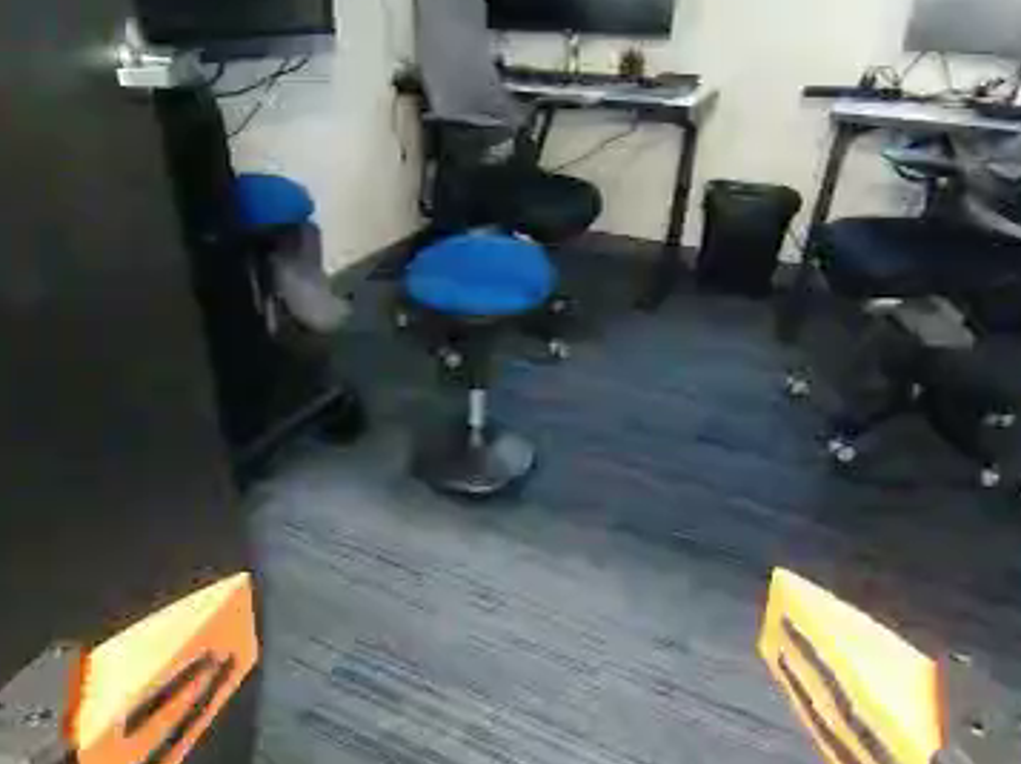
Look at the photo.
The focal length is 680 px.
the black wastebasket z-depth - 270 centimetres
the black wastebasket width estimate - 30 centimetres
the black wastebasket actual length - 42 centimetres
